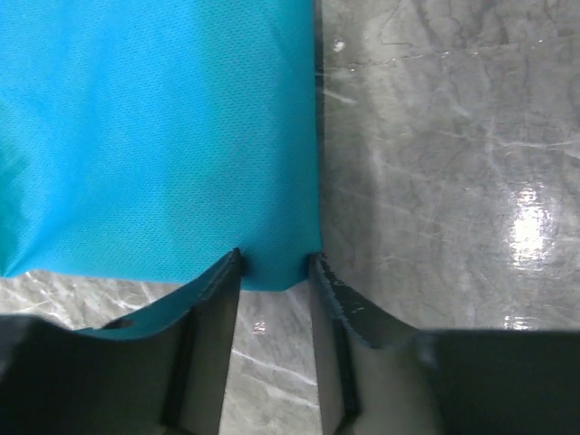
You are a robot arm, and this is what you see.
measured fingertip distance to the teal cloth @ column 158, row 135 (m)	0.07
